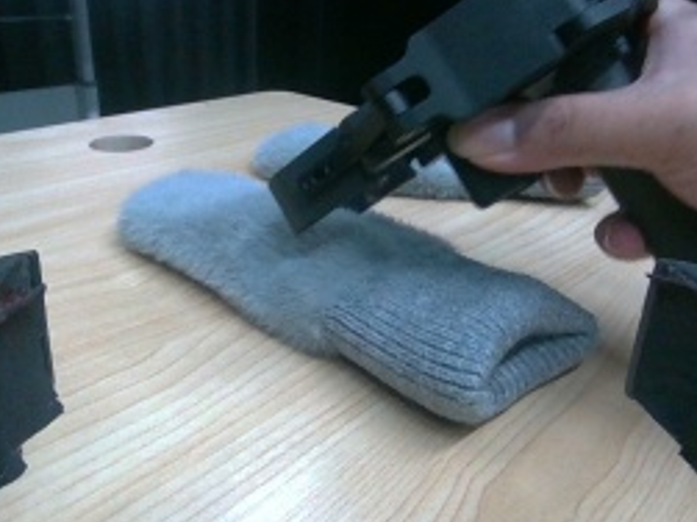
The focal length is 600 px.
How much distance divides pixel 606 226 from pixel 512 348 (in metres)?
0.052

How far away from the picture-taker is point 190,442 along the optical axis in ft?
0.589

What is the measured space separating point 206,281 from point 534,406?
13.7cm

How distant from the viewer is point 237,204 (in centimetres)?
27.7

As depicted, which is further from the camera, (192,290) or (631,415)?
(192,290)

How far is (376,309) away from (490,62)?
0.279 ft

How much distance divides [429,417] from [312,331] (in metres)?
0.051

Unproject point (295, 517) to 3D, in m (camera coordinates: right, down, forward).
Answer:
(-0.014, 0.068, 0.159)

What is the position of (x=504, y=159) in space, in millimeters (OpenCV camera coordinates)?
(47, -31, 192)

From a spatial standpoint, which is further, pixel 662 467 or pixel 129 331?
pixel 129 331

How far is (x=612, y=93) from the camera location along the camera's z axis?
7.12 inches

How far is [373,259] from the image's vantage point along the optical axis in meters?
0.237

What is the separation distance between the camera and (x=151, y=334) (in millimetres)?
229

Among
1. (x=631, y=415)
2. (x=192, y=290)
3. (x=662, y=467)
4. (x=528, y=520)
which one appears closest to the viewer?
(x=528, y=520)

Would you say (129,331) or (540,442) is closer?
(540,442)

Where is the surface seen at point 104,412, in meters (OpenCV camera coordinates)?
(-0.079, 0.049, 0.187)

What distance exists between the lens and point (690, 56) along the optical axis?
183 millimetres

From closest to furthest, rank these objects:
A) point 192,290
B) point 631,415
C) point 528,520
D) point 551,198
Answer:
point 528,520, point 631,415, point 192,290, point 551,198

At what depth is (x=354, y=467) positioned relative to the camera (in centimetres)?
17.8

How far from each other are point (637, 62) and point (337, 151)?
0.098 meters

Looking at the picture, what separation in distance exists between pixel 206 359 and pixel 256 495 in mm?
66

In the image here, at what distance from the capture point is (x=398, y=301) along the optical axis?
0.680 feet

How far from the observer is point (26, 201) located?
1.119 ft
